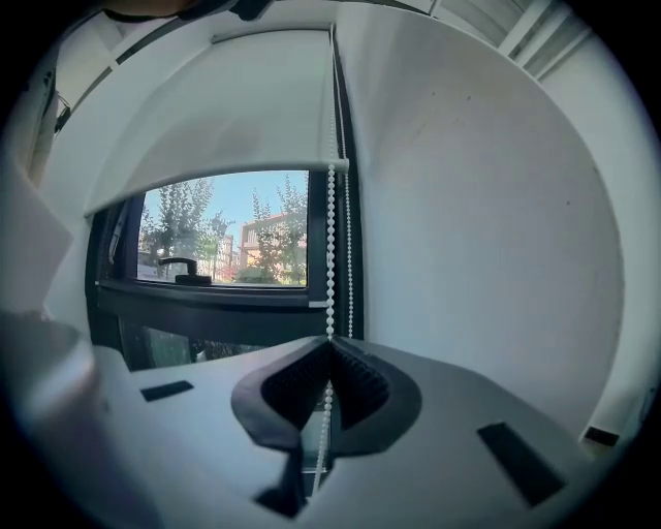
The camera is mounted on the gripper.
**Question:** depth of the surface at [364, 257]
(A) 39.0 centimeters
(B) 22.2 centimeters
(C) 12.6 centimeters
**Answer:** (B)

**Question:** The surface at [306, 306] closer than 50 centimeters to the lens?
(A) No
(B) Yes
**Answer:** (B)

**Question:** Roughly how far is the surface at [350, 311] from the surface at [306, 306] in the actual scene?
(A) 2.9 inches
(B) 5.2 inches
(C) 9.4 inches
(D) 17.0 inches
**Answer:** (A)

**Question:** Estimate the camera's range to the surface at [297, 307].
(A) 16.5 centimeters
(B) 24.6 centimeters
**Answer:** (B)

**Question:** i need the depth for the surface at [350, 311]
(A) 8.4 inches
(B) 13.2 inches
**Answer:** (A)

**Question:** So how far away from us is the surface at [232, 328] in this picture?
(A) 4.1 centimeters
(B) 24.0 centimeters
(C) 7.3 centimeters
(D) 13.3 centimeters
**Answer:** (B)

